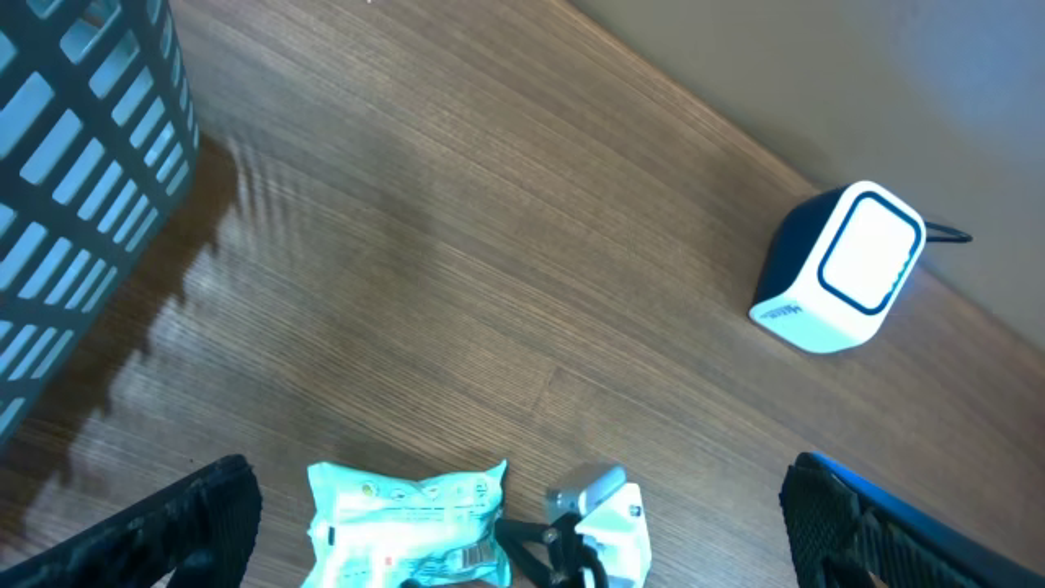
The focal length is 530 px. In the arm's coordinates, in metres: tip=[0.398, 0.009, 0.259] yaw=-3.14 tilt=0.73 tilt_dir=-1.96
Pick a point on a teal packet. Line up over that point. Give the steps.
Teal packet: pixel (400, 530)
Going straight down, the gripper lands at: (390, 426)
Offset right in the picture ≈ 0.006 m
Offset up in the picture ≈ -0.059 m
Picture right, in the arm's axes = (cos(yaw), sin(yaw)) = (cos(-3.14), sin(-3.14)) = (-1.000, -0.002)
Picture up, in the arm's axes = (-sin(yaw), cos(yaw)) = (0.002, -1.000)
Move = offset right × picture right + offset up × picture up = 0.006 × (-1.000, -0.002) + (-0.059) × (0.002, -1.000) = (-0.006, 0.059) m
Goal = tip + move = (0.398, 0.009) + (-0.006, 0.059) = (0.392, 0.068) m
Length of the move = √((-0.006)² + 0.059²) = 0.059 m
Already lined up (within 0.02 m)? 0.059 ≥ 0.02, so no
